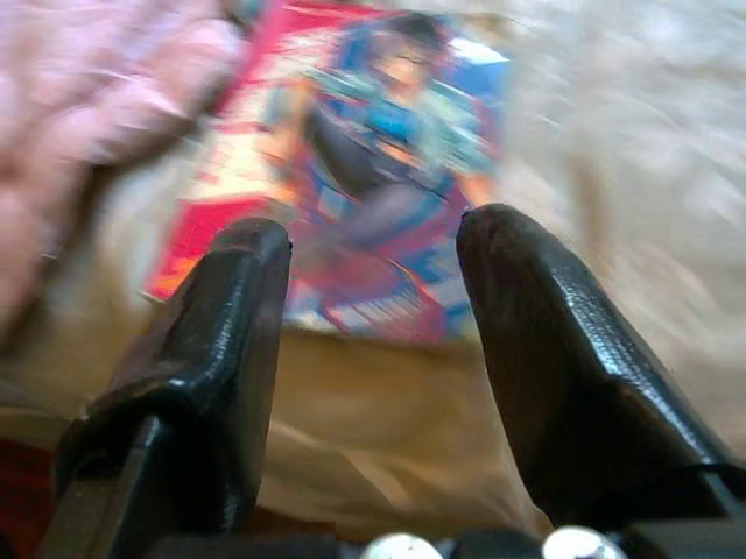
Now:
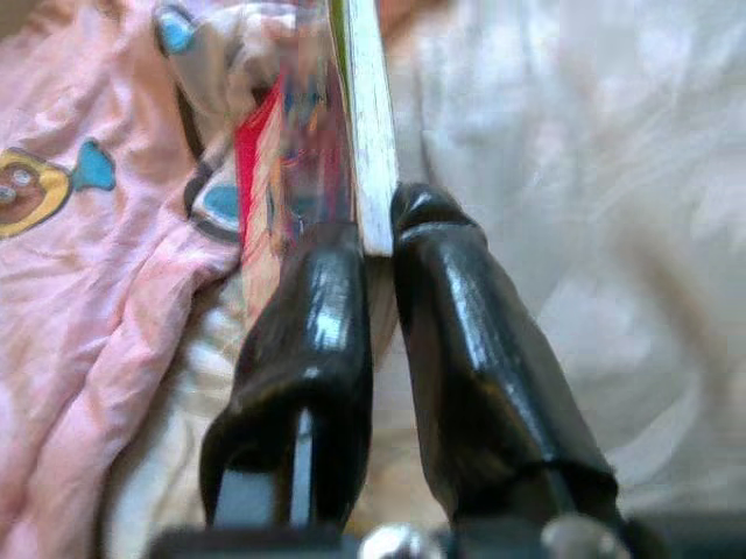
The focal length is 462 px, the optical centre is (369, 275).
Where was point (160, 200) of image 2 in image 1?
out of view
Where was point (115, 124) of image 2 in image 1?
out of view
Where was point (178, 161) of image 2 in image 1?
out of view
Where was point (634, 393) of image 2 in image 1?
hidden
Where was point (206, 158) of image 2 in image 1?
out of view
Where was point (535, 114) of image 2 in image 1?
[549, 38]
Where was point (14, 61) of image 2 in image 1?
out of view
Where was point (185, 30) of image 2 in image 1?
out of view
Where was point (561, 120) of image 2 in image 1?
[566, 51]
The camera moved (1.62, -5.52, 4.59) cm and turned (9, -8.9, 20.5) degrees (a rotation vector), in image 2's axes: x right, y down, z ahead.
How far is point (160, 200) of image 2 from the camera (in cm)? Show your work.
Same point in image 1: out of view, so can't triangulate
Estimated depth ≈ 28.0 cm
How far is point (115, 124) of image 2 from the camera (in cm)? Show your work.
Same point in image 1: out of view, so can't triangulate
Estimated depth ≈ 31.7 cm
